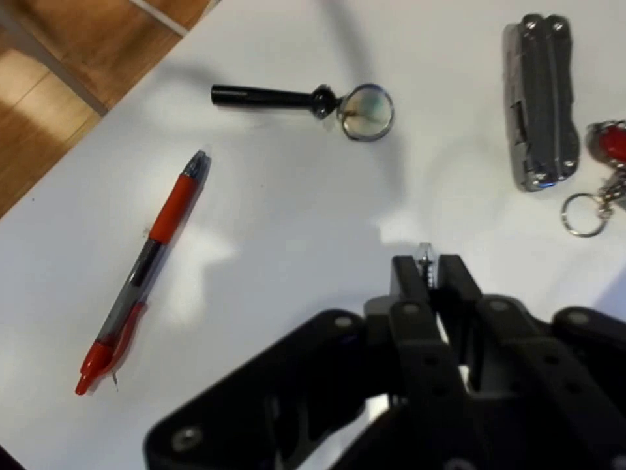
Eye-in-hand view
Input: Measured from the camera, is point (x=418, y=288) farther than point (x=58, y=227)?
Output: no
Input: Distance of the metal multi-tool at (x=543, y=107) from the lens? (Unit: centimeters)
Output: 25.6
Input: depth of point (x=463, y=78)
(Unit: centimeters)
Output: 28.0
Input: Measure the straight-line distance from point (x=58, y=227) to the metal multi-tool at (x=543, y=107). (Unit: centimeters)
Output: 27.8
